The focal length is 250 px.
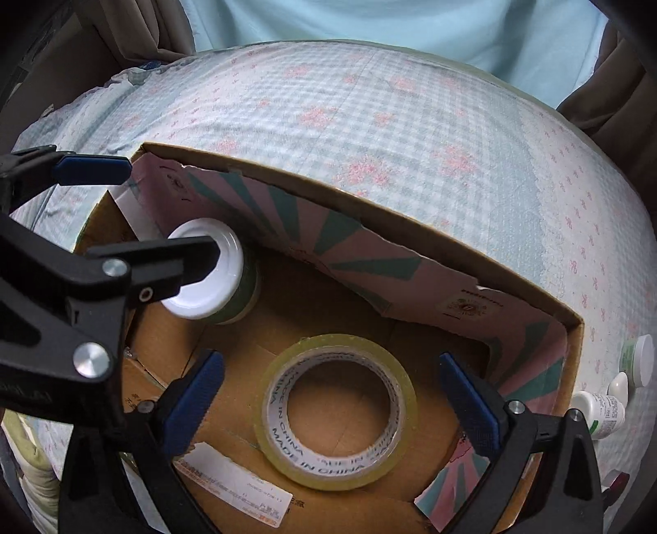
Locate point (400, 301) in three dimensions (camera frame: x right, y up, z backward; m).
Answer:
(0.042, -0.012, -0.146)

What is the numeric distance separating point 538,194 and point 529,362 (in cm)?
21.7

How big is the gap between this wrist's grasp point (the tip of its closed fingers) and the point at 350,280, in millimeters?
51

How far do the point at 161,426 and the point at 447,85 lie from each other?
0.47 metres

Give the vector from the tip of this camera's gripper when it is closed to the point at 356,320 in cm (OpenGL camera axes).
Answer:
(1.8, 0.8, -4.9)

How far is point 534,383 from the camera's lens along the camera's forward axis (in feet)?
0.31

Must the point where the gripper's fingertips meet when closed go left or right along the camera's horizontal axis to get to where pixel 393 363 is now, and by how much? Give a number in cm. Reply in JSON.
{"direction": "right", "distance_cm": 3.6}

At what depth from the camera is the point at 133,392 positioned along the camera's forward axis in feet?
0.41

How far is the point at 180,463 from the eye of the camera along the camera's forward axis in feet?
0.30

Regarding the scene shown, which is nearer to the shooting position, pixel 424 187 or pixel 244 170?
pixel 244 170

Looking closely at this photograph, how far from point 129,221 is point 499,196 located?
1.120ft

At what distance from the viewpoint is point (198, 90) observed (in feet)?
1.05

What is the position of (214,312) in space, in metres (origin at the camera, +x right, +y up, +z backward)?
(-0.069, -0.019, -0.141)

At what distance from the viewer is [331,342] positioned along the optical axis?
0.457 feet

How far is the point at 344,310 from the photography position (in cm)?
18.0

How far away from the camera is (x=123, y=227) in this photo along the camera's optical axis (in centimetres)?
14.8

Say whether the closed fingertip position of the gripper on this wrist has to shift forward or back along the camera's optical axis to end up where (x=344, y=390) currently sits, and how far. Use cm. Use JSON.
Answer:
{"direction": "forward", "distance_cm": 3.7}

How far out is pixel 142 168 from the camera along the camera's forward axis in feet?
0.46

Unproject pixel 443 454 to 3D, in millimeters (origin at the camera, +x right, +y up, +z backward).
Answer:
(87, -131, -143)

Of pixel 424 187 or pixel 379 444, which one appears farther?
pixel 424 187

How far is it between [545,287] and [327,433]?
0.23m

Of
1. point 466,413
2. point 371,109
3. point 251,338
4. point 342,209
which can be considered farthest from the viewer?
point 371,109

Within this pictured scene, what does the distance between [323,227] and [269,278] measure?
82 mm

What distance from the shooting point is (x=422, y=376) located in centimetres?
16.3

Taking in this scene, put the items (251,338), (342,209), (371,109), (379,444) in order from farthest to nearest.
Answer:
(371,109), (251,338), (379,444), (342,209)

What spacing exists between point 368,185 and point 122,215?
8.42 inches

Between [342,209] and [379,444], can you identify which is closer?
[342,209]
